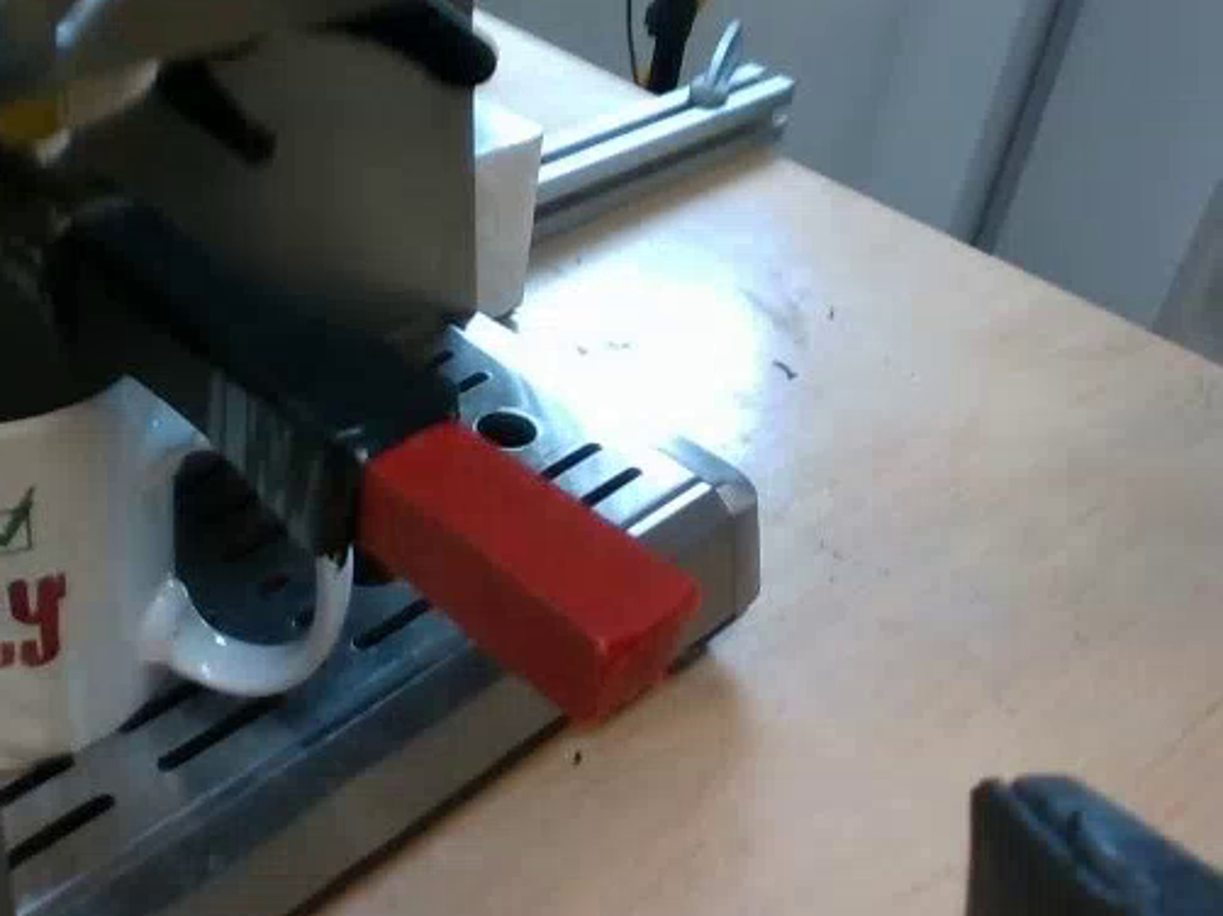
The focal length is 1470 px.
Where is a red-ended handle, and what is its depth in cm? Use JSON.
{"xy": [554, 590], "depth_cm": 18.8}
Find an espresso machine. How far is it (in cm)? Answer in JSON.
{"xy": [266, 91], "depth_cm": 38.2}
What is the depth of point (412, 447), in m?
0.207
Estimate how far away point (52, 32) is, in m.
0.207
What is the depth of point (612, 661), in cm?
18.3
